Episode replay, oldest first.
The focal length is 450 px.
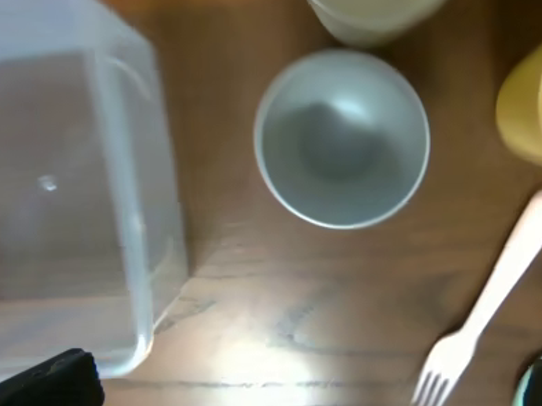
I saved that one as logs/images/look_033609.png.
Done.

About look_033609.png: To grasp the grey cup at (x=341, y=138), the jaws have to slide right.
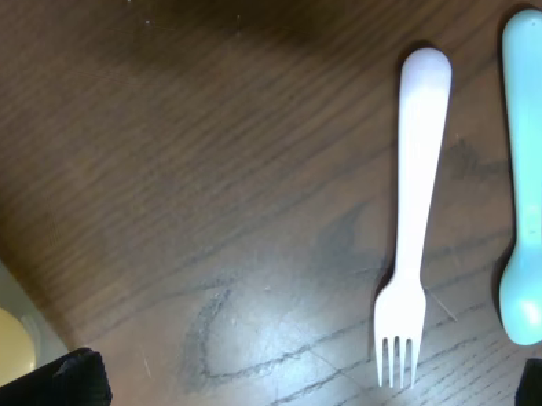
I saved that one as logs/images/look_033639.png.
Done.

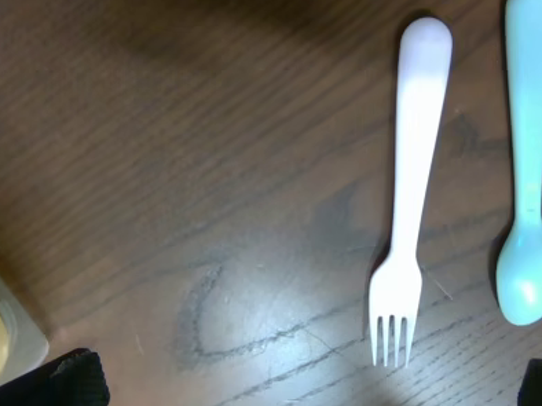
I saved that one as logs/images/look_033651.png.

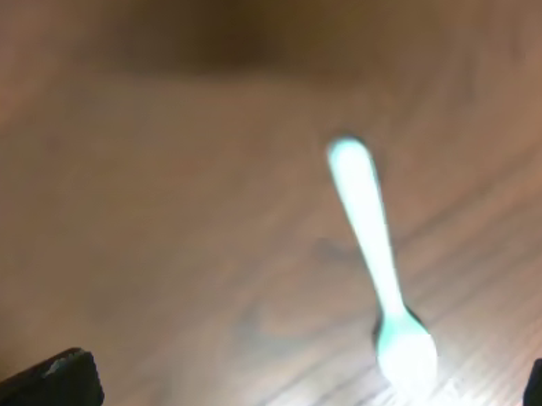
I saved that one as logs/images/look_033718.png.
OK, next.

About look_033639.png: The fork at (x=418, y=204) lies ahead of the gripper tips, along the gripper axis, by 11.9 cm.
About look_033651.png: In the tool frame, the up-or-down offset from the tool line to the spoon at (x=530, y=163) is 1.4 cm up.
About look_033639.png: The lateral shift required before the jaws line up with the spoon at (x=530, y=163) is 10.2 cm right.
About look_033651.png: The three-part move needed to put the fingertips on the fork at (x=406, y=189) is 4.5 cm right, 0.3 cm up and 12.1 cm forward.
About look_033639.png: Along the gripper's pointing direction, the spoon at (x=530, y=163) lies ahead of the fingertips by 12.6 cm.
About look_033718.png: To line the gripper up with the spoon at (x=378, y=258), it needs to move 4.2 cm right.
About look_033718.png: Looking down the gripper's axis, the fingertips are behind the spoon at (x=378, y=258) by 16.0 cm.
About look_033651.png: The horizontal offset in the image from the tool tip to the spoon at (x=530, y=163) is 10.2 cm right.
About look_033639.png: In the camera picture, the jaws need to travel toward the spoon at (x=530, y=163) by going up.
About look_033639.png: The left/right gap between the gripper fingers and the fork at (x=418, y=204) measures 5.1 cm right.
